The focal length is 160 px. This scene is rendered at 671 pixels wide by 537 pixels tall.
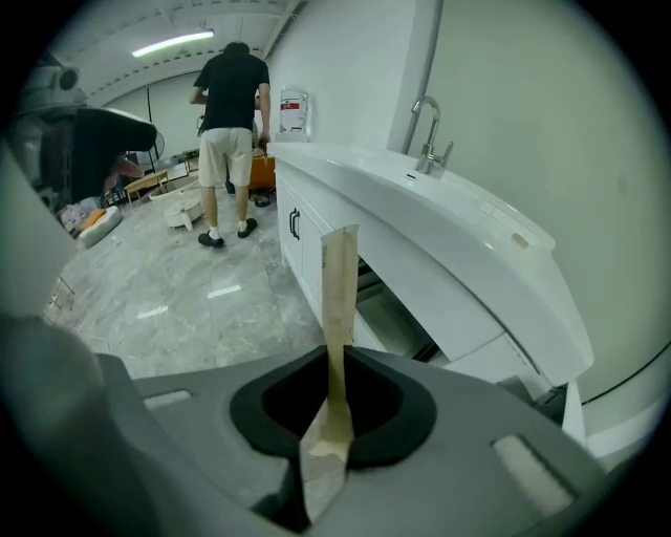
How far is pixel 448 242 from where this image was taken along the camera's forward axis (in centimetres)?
13.7

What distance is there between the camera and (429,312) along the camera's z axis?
0.602ft

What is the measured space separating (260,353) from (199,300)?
528 mm

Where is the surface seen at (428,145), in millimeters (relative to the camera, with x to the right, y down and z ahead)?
(320, -427, 424)

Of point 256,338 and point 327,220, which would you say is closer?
point 327,220

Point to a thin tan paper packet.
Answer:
(338, 299)

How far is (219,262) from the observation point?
1.021 m

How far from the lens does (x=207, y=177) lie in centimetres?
84.3

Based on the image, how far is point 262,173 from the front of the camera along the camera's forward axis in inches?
65.05

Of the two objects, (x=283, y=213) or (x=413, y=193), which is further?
(x=283, y=213)

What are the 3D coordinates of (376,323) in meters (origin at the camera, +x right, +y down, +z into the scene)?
(0.136, 0.185, 0.504)

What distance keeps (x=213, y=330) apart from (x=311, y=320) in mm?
545

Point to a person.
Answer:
[232,127]

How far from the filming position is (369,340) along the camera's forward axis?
13.30 inches

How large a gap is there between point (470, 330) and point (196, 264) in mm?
1449

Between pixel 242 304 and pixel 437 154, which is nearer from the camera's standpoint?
pixel 437 154

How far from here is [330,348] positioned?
100mm

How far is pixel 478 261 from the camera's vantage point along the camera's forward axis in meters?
0.115

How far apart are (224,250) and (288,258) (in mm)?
676
